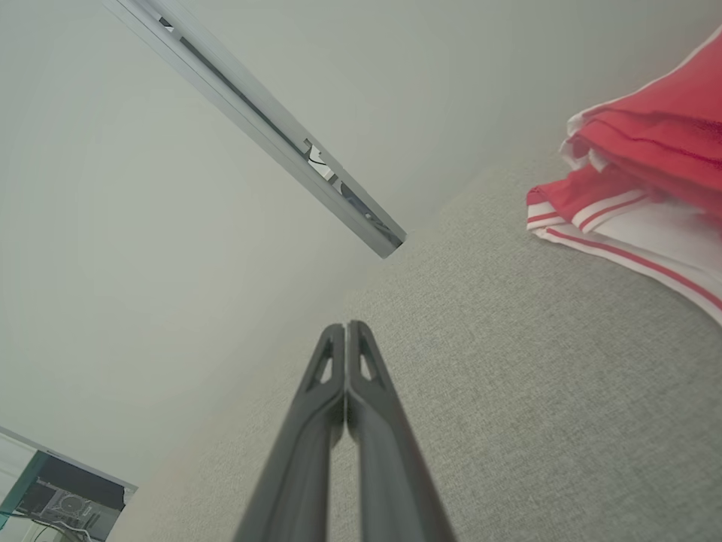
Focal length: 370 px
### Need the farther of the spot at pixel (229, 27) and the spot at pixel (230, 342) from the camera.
The spot at pixel (230, 342)

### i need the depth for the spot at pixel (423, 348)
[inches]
About 11.0 in

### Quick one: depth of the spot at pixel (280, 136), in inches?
About 26.6 in

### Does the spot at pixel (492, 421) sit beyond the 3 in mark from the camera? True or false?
True

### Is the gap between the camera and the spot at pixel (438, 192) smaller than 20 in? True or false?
False

